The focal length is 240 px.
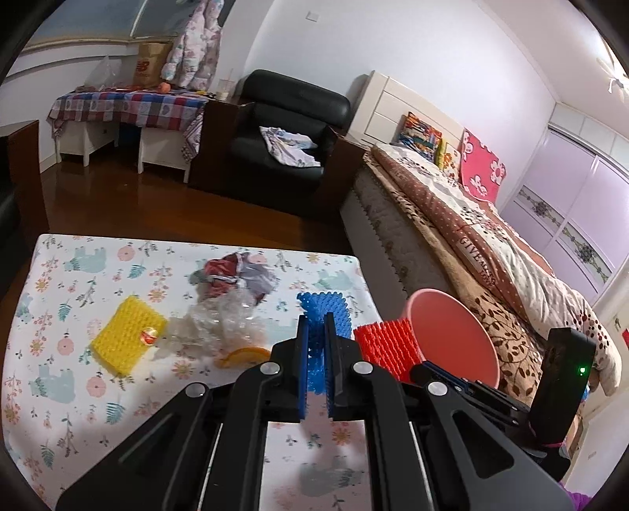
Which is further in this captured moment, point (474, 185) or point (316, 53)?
point (474, 185)

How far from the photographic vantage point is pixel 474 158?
1815mm

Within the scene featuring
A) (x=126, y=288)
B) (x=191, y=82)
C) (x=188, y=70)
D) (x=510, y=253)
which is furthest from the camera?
(x=191, y=82)

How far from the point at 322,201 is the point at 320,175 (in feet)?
0.546

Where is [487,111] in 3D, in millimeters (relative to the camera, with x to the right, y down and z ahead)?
(1711, -1466, 1604)

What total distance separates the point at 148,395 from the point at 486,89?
286.1 cm

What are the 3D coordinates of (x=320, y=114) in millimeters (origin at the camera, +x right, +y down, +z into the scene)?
(36, -1032, 1501)

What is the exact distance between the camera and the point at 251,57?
1304 millimetres

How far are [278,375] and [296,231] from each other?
1.271 m

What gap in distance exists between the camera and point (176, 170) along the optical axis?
136.0cm

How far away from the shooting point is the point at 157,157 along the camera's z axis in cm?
115.0

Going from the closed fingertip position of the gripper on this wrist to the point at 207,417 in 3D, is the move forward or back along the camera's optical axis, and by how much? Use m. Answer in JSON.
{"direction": "back", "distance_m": 0.075}

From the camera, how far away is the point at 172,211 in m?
1.072

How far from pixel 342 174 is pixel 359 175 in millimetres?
104

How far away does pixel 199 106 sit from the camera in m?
0.980

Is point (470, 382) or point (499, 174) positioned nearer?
point (470, 382)

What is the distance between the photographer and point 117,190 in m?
1.003

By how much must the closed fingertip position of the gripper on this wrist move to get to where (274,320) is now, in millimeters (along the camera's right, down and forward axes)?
(-48, 37, 147)

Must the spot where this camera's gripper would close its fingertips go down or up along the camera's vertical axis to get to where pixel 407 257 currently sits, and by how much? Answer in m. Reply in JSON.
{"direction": "up", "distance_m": 0.042}

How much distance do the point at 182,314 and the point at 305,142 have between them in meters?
1.420

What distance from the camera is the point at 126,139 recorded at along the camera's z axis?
1.296 meters

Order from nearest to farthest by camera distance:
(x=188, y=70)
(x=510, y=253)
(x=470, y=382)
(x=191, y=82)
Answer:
(x=470, y=382) → (x=510, y=253) → (x=188, y=70) → (x=191, y=82)

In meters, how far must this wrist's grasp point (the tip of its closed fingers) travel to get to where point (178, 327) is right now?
0.143

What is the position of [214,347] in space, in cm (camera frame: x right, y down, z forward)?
(-9.3, 8.1, 19.9)

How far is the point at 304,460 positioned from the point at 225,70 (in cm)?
200.8

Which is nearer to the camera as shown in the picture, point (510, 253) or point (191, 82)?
point (510, 253)

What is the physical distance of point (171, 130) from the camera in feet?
3.433
